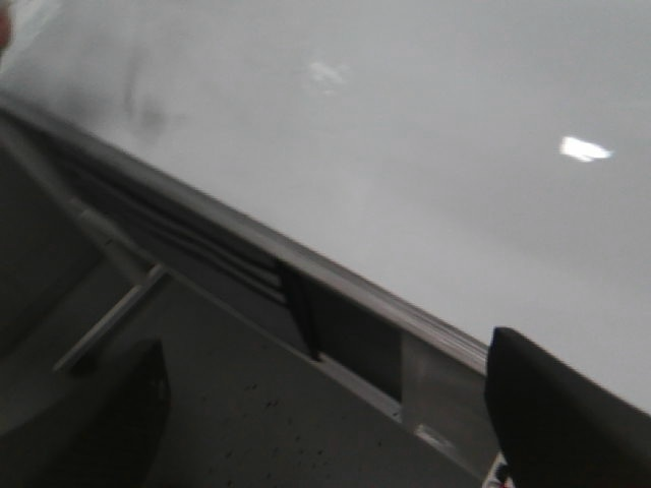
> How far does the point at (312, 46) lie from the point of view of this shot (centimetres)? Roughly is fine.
Approx. 33 cm
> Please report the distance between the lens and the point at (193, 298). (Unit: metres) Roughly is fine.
Approx. 1.35 m
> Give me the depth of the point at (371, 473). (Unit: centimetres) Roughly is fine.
Approx. 105 cm
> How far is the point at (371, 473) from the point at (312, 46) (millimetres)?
Approx. 962 mm
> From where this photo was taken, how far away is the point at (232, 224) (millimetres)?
Approx. 393 mm
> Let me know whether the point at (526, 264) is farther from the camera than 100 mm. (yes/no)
Yes
